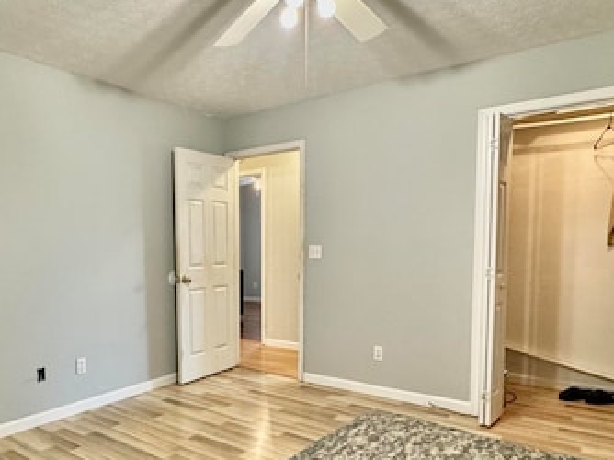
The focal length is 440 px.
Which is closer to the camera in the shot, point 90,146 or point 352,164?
point 90,146

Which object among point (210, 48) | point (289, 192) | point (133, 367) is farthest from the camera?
point (289, 192)

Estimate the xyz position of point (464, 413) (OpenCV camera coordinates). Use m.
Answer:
(1.09, 1.36, 3.30)

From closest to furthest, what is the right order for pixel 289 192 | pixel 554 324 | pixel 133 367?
pixel 133 367, pixel 554 324, pixel 289 192

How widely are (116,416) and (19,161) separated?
192 centimetres

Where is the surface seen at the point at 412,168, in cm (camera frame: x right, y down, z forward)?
(74, -43, 362)

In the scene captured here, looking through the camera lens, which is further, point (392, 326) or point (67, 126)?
point (392, 326)

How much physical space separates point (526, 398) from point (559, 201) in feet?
5.66

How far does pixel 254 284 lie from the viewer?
28.3 ft

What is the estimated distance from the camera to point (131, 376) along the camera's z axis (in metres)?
3.39

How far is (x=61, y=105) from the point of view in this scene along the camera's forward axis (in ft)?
9.86

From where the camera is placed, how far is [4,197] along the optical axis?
262cm

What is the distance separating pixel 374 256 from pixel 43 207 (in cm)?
255

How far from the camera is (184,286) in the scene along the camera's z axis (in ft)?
12.3

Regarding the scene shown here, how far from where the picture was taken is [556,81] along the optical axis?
10.6 ft

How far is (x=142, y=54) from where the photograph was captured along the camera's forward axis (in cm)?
287

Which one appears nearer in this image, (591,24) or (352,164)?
(591,24)

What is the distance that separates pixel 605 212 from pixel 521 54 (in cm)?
165

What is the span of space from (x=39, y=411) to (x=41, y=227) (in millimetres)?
1298

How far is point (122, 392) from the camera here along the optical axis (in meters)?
3.28

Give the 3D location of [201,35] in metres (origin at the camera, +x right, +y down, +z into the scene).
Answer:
(-0.67, -1.13, 2.69)

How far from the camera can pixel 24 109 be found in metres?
2.78

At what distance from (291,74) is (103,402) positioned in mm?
2897
